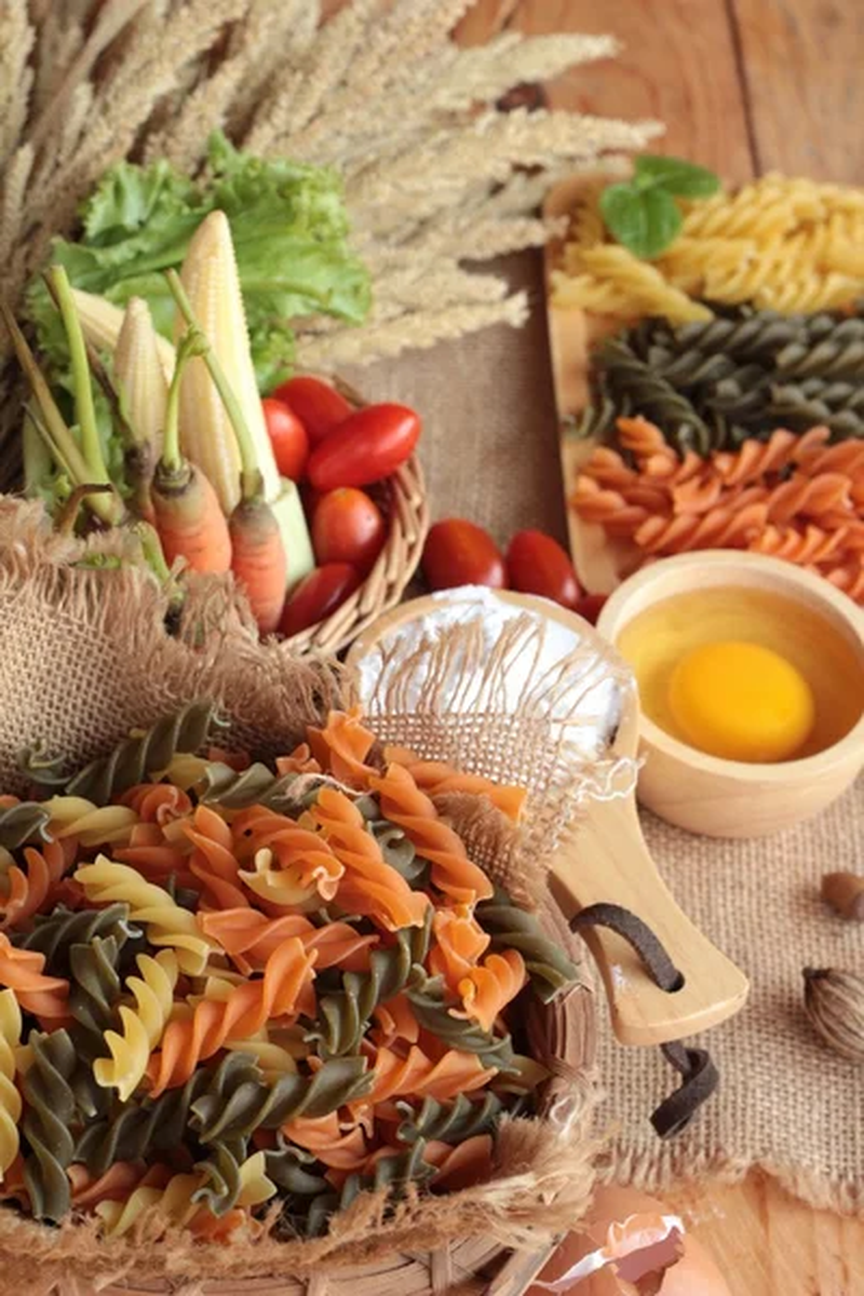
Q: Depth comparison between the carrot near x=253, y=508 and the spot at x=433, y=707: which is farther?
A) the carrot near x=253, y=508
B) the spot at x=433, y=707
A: A
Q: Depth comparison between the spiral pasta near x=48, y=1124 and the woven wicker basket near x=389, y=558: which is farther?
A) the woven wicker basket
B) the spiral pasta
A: A
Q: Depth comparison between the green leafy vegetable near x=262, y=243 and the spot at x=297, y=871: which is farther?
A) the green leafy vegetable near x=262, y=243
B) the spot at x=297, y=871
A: A
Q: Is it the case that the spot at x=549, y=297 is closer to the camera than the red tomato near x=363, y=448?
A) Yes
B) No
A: B
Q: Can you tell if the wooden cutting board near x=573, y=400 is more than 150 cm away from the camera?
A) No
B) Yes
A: A
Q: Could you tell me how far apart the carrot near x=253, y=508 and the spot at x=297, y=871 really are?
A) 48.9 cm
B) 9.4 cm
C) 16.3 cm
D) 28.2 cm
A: C
